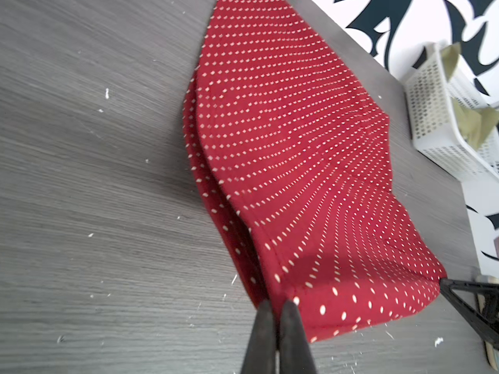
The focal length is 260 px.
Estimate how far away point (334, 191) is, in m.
0.360
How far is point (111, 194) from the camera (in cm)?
22.0
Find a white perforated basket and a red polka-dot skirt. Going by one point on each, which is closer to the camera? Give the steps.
White perforated basket: at (440, 142), depth ≈ 56.6 cm
Red polka-dot skirt: at (287, 142), depth ≈ 33.8 cm
Comparison: 33.8 < 56.6
Closer to the camera: red polka-dot skirt
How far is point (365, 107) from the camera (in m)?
0.514
